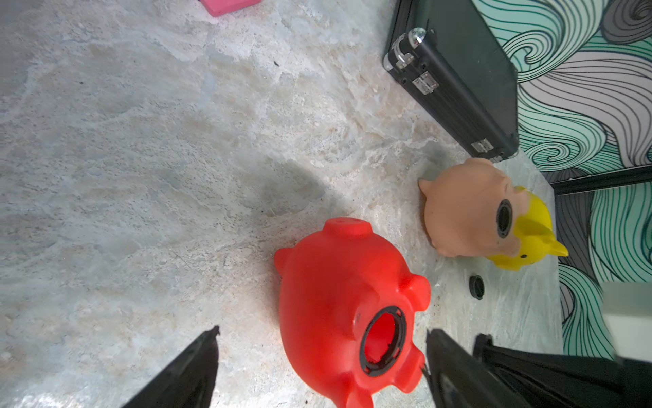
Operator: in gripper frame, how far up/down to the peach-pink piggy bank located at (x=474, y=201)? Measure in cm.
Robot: Down by 2.7 cm.
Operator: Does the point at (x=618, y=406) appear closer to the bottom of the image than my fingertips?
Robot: Yes.
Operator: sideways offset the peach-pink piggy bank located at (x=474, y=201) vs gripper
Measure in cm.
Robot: Right by 18.1 cm.
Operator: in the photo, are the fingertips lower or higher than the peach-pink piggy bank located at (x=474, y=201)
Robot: Lower.
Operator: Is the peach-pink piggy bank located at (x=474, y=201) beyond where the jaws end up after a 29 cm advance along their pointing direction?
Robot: No.
